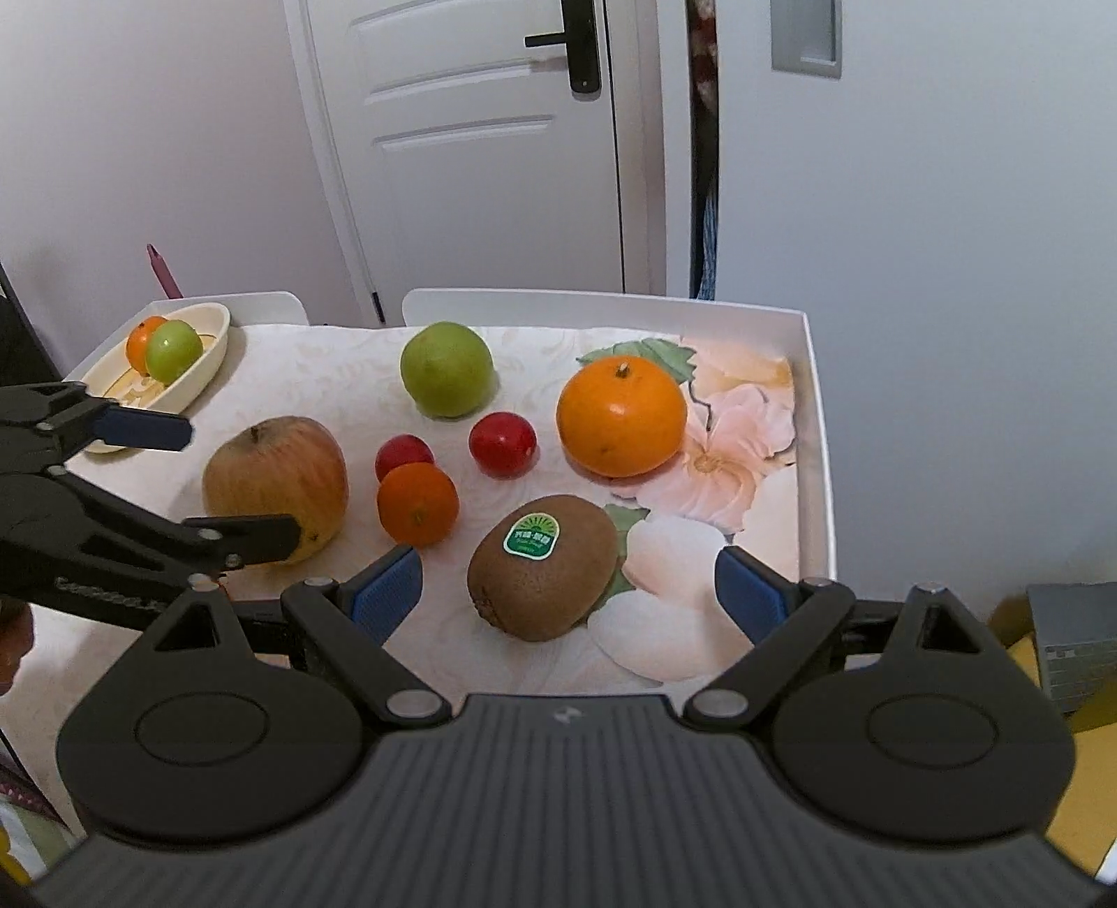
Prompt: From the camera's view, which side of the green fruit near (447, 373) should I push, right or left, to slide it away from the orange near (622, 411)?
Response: right

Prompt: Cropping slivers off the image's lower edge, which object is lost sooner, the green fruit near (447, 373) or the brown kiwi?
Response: the brown kiwi

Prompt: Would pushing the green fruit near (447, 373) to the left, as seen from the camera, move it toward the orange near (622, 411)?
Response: no

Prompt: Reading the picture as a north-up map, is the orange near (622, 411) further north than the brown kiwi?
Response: yes

